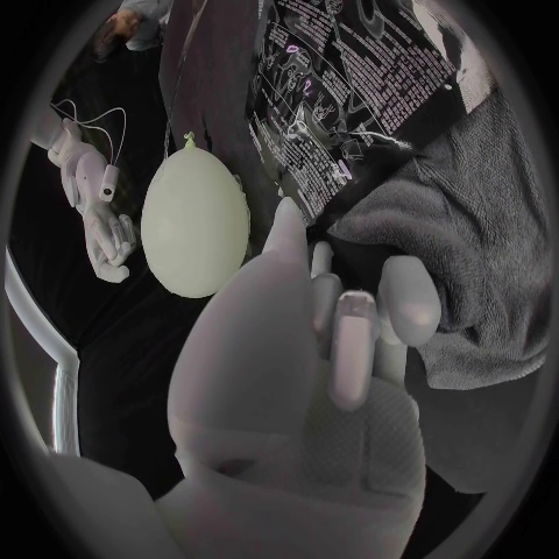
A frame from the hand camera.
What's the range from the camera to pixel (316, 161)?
That's 3.9in.
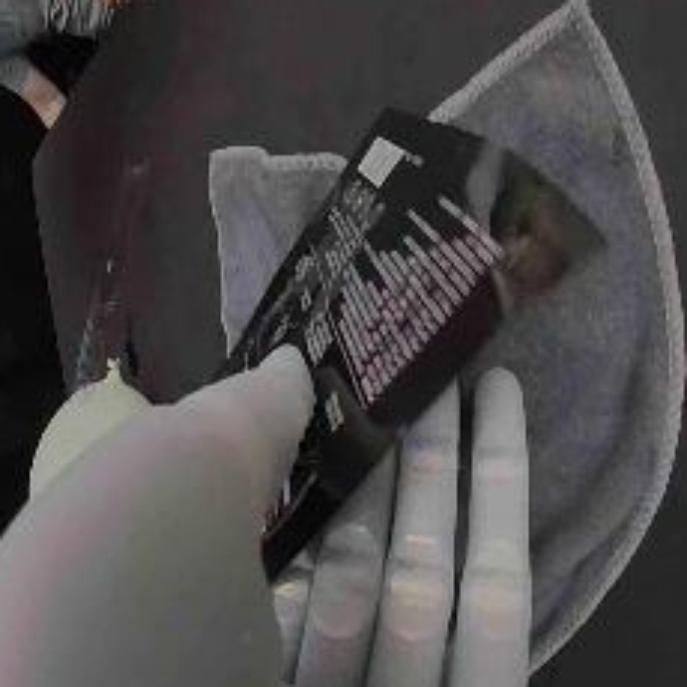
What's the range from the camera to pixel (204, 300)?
That's 12.0in.
